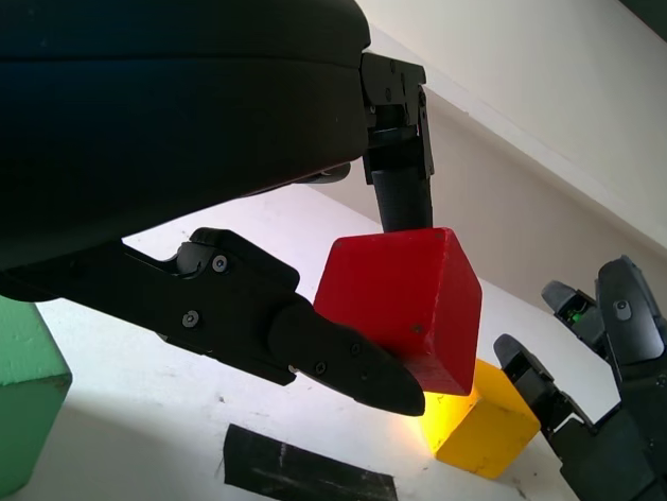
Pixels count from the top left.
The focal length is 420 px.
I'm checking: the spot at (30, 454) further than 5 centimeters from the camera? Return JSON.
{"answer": true}
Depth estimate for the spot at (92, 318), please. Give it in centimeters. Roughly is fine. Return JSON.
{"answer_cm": 20}
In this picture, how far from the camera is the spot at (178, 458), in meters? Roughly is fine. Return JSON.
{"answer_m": 0.15}
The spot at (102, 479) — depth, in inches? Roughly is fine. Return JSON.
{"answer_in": 5}
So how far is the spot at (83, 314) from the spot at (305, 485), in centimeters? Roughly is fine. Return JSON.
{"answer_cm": 13}
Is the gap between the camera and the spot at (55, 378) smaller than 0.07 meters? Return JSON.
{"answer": false}
